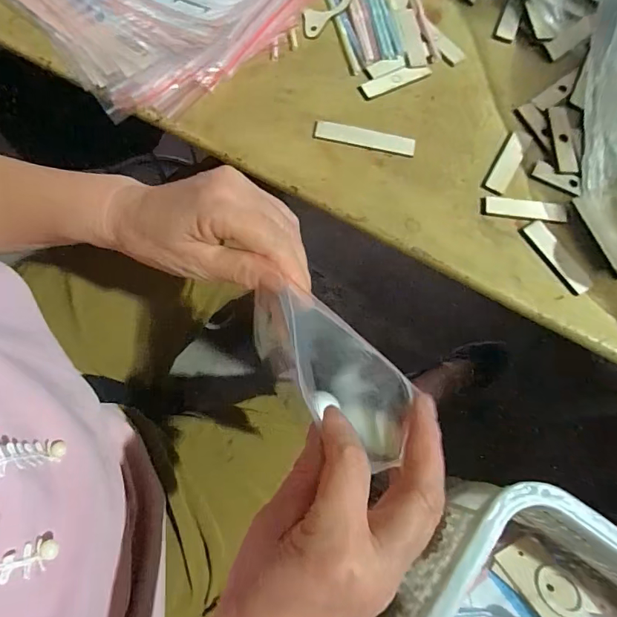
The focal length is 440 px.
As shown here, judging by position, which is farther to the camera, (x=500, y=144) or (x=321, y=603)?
(x=500, y=144)

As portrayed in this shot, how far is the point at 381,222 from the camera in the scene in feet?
1.124

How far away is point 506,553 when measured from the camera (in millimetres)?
496

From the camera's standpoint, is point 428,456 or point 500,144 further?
point 500,144

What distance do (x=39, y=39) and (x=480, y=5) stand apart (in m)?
0.389

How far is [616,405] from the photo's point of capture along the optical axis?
0.848m

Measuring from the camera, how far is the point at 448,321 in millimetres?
997

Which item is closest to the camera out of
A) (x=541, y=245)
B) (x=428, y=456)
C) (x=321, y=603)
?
(x=321, y=603)

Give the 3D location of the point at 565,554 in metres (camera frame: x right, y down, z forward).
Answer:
(0.274, 0.266, 0.501)

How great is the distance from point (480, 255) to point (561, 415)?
0.698m

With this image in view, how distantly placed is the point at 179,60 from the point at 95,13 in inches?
4.05

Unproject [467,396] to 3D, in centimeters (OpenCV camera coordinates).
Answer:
(33.3, 19.0, 97.4)

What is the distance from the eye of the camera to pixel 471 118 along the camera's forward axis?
1.230 feet

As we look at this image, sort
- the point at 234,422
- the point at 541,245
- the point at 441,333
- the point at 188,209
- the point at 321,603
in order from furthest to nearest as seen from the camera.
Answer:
the point at 441,333 → the point at 234,422 → the point at 541,245 → the point at 188,209 → the point at 321,603

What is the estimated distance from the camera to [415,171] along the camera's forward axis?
0.358m

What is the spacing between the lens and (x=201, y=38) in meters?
0.357

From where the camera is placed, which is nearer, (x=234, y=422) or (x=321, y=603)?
(x=321, y=603)

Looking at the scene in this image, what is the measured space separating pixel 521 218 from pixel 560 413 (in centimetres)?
68.3

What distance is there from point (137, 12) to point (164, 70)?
0.078 meters

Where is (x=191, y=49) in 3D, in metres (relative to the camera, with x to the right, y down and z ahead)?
(-0.097, -0.211, 0.352)

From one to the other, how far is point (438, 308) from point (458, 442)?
0.942 ft

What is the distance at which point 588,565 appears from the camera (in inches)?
19.18

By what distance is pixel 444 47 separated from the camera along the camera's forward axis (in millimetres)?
394
